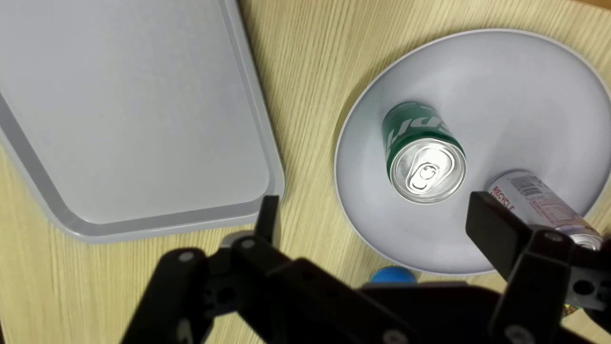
I need the width of the green Sprite can located at (425, 154).
2.1 inches.
How far does the camera sit from the green Sprite can located at (425, 154)?
9.7 inches.
Camera-to-grey rectangular tray located at (139, 142) range?
15.2 inches.
From the plate located at (516, 92), how far is the green Sprite can located at (425, 154)?
5.8 inches.
